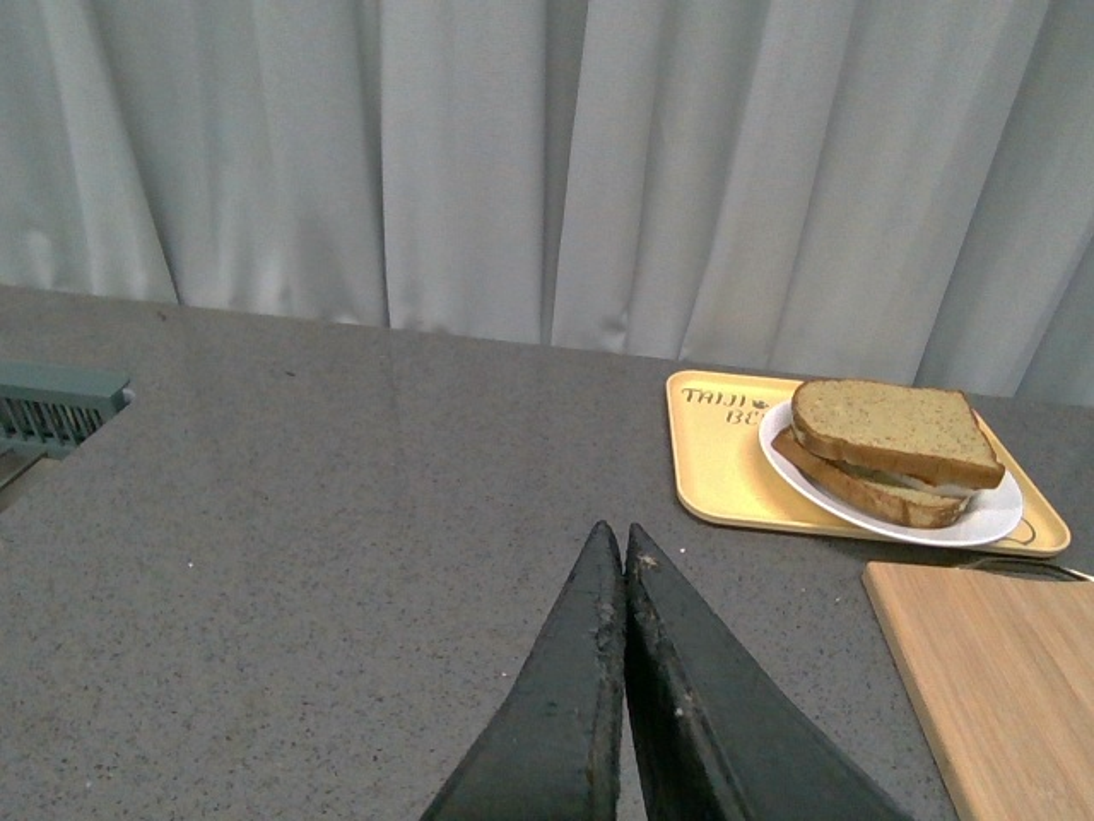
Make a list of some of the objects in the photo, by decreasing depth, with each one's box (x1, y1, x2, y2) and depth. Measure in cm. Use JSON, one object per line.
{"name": "green metal object", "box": [0, 361, 130, 458], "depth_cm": 64.4}
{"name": "gray curtain", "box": [0, 0, 1094, 404], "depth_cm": 62.3}
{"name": "yellow tray", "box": [667, 371, 1070, 558], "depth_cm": 57.8}
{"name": "white plate", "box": [759, 400, 1024, 547], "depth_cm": 51.6}
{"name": "bread sandwich", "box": [773, 380, 1005, 529], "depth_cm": 49.9}
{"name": "wooden cutting board", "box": [865, 563, 1094, 821], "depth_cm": 40.8}

